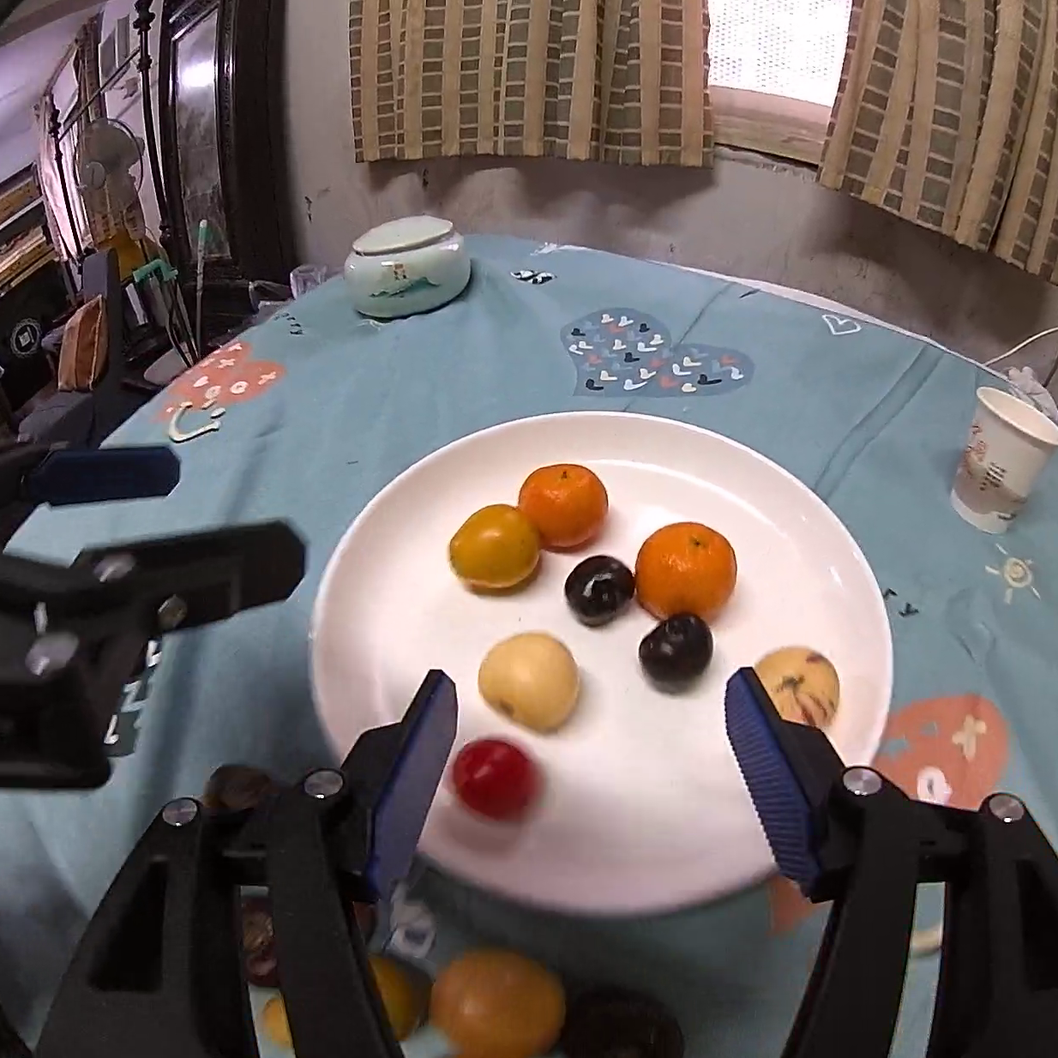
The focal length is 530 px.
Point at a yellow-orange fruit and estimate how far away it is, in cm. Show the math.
Position in the image: (495, 547)
Edges: (463, 584), (530, 517)
Span in pixels = √((530 - 463)² + (584 - 517)²) = 95 px
Real span ≈ 4.3 cm
Depth = focal length · real span / span in pixels = 530 · 4.3 / 95 = 24.0 cm
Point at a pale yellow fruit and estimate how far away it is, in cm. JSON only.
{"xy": [529, 680], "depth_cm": 18.9}
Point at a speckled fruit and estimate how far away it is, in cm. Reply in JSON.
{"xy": [799, 682], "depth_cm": 18.8}
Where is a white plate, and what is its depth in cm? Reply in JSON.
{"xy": [790, 517], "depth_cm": 26.5}
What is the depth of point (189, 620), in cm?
7.4
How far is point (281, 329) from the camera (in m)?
0.462
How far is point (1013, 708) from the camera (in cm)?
19.6
